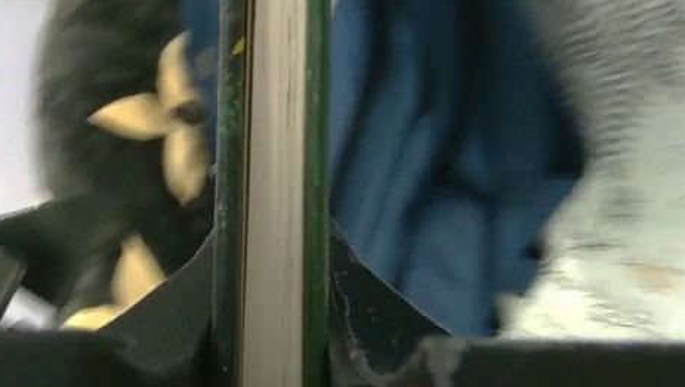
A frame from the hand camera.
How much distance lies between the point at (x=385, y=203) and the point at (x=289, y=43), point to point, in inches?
Estimated: 8.5 in.
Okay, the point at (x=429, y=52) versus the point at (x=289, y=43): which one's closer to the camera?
The point at (x=289, y=43) is nearer the lens.
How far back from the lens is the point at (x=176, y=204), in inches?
23.9 in or so.
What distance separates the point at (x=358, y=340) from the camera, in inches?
3.0 in from the camera.
